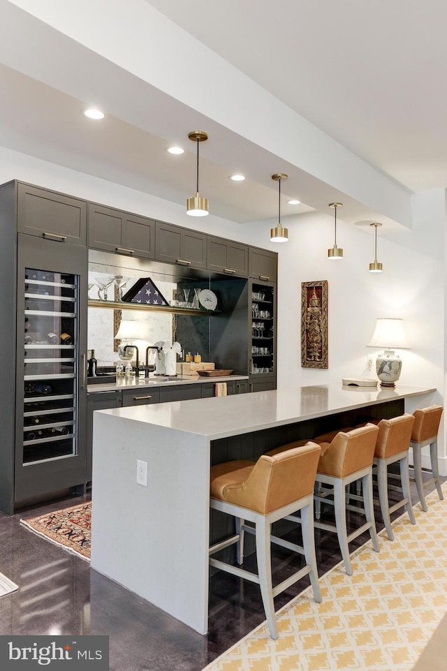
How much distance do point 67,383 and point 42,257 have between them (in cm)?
104

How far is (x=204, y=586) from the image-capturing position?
216cm

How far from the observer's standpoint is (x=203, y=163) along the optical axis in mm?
4230

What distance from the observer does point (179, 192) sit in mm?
5156

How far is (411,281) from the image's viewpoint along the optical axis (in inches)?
205

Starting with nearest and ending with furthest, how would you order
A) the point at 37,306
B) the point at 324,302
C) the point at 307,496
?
the point at 307,496 → the point at 37,306 → the point at 324,302

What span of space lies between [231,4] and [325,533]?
126 inches

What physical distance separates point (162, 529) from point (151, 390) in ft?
7.71

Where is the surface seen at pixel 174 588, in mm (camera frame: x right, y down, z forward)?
(-236, 1213, 2297)

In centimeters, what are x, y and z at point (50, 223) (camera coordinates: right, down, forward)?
(-137, -89, 381)

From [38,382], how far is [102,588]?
1.76 meters

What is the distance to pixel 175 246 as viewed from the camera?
16.4ft

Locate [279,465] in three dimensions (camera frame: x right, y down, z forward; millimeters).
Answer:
(254, 594, 2195)

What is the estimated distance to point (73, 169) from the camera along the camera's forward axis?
4.49 meters

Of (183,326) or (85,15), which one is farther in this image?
(183,326)

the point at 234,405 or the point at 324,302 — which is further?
the point at 324,302

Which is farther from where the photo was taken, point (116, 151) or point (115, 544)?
point (116, 151)

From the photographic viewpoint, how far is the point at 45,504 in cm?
383

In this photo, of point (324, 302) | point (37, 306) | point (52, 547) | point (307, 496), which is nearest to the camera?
point (307, 496)

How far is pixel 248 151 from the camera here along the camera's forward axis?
3031 mm

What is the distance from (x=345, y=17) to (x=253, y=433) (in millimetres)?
2334

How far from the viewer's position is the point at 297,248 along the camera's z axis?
6109 mm

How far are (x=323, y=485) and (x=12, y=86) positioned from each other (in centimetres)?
354
